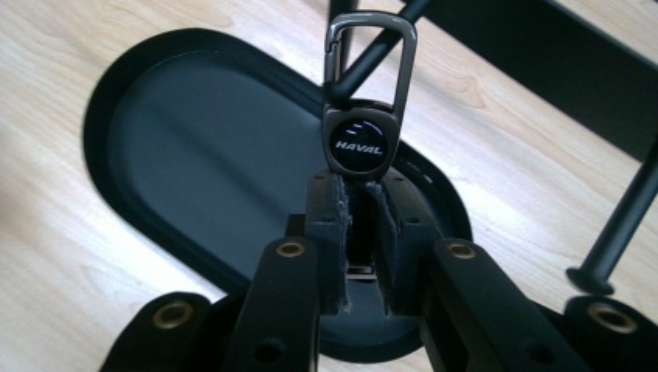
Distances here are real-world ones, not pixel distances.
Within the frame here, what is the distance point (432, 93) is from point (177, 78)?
206 mm

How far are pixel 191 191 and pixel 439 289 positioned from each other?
229mm

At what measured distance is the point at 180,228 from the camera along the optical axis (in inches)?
10.00

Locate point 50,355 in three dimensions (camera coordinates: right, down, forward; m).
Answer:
(-0.200, 0.122, 0.241)

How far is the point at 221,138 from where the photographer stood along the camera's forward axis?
0.864 feet

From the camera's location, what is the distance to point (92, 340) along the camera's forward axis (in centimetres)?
24.3

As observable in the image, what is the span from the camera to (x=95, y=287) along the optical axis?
24.8 cm

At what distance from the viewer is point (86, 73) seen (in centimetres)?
26.8

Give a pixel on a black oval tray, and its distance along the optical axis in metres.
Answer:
(193, 140), 0.263 metres

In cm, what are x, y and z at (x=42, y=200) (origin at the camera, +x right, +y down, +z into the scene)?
(-21.7, 1.1, 25.4)

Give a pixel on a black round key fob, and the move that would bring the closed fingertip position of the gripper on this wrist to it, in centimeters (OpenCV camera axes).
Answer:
[357,143], offset (0.0, -1.9, -1.3)

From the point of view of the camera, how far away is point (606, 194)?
0.898 ft

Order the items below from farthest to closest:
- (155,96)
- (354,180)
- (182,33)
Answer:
(155,96) → (182,33) → (354,180)

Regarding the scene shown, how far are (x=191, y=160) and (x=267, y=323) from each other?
232mm

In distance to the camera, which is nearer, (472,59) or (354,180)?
(354,180)

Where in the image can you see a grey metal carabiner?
(371, 53)

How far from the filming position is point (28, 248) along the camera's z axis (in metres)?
0.25

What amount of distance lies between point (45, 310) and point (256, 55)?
0.25 metres

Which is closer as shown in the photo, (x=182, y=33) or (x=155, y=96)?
(x=182, y=33)

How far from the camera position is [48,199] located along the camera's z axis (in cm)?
25.5
